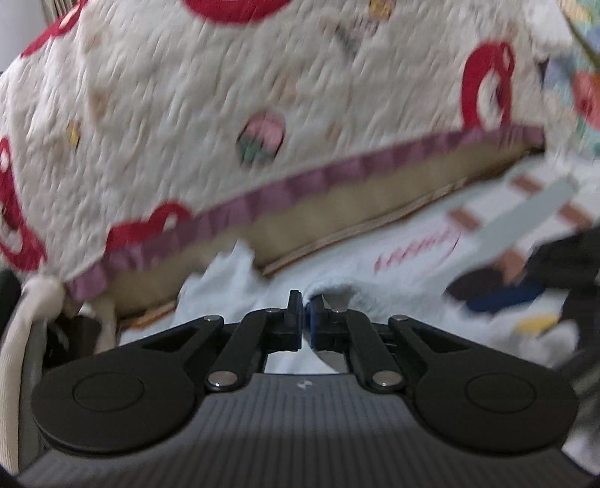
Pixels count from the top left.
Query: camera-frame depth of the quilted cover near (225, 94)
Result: About 321 mm.
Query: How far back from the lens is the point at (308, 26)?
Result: About 297 mm.
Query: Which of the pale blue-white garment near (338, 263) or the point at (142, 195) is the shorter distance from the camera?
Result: The point at (142, 195).
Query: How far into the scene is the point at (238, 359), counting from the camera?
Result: About 67 mm.
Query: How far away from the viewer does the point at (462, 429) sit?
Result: About 40 mm.
